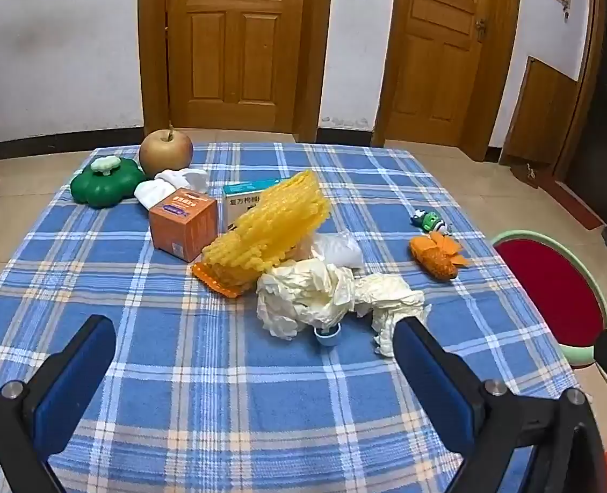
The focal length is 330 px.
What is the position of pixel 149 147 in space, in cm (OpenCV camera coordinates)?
(-18.3, -11.7, 35.1)

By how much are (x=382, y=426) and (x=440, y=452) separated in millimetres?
48

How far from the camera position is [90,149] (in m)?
1.586

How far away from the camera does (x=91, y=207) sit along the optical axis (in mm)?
326

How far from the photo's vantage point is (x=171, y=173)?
1.089ft

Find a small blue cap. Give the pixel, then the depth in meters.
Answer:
[328,336], 0.216 meters

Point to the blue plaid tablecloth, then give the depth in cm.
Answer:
(207,405), 18.7 cm

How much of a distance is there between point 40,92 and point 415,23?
2.311 meters

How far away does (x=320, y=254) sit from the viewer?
25.9cm

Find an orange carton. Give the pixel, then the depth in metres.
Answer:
[183,225], 0.260 metres

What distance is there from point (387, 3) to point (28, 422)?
1953mm

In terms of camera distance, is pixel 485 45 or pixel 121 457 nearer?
pixel 121 457

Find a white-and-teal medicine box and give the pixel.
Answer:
(247,201)

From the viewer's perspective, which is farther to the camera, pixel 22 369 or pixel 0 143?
pixel 0 143

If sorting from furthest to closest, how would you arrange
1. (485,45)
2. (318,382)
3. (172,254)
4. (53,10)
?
1. (485,45)
2. (53,10)
3. (172,254)
4. (318,382)

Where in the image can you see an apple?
[165,150]

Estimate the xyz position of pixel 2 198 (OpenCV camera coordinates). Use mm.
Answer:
(-1501, -214, 1137)

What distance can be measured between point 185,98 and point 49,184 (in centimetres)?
97.6

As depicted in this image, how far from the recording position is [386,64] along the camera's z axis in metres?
1.625

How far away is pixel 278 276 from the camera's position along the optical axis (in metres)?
0.214

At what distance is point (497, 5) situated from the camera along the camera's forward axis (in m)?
1.499

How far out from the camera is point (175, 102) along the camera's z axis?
70.72 inches
